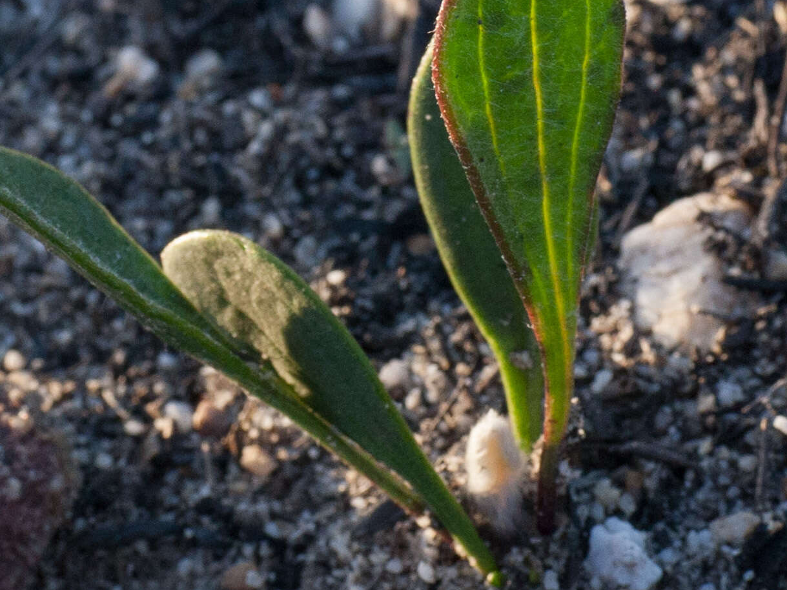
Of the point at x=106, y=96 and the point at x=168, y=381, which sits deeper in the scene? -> the point at x=106, y=96
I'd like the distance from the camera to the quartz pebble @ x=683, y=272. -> 15.6 cm
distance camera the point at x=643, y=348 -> 15.4 cm
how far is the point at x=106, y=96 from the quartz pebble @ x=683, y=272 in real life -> 7.6 cm
